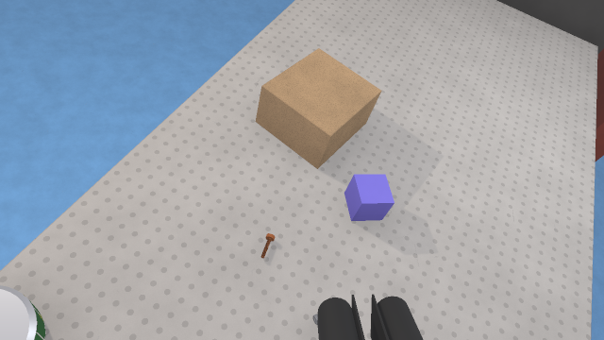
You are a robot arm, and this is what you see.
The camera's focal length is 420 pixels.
Input: Tell me the distance from the viewpoint to the bolt at (269, 240). I need it in centimetres.
Output: 44.8 cm
Input: How far is the box at (316, 106) from me, looking through this camera? I need it in centimetres.
Output: 50.0 cm
Input: Depth estimate for the block at (368, 196), please. I need it in centimetres.
Output: 46.8 cm
Input: How far from the camera would you say the surface at (342, 12) is? I need it in centimetres.
Output: 75.0 cm
Input: How much further away from here is the surface at (569, 127) than the surface at (67, 272)? I need it in centimetres.
Output: 29.8 cm
Input: Which is the far one, the surface at (63, 11) or the surface at (276, 212)?
Output: The surface at (63, 11)
Input: How far is the surface at (557, 265) from where the picture was taken? I need it in centimetres.
Output: 51.7 cm
Input: How much distance separates the camera from the surface at (243, 1)? I need it in centimetres.
Output: 215.7 cm
